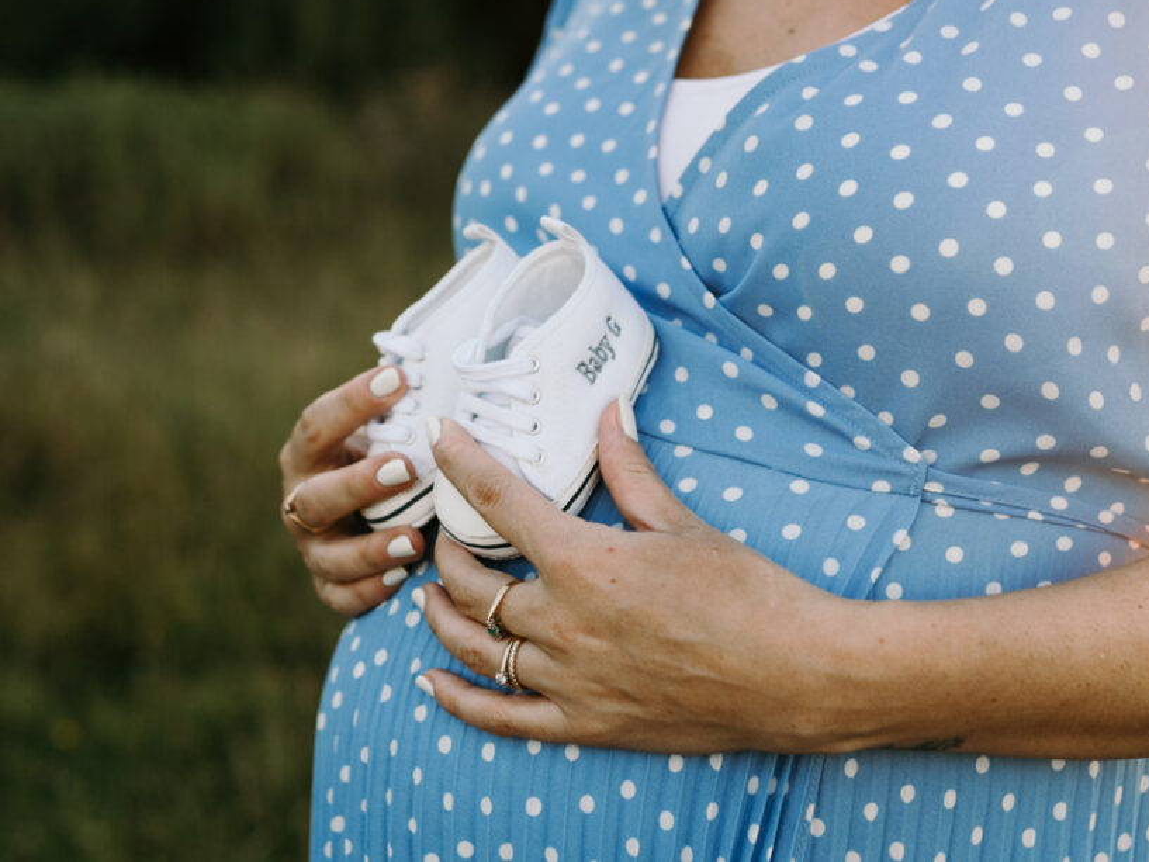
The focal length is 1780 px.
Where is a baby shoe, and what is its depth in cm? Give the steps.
Pixel: (547, 378)
Edges: (481, 554), (594, 249)
Span in pixels = sqrt((594 - 481)^2 + (554 - 249)^2) = 325 px
True span ≈ 10.5 cm
Distance = focal length * true span / span in pixels = 1780 * 10.5 / 325 = 57.5 cm
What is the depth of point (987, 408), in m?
0.55
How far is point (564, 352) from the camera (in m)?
0.57
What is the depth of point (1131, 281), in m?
0.52
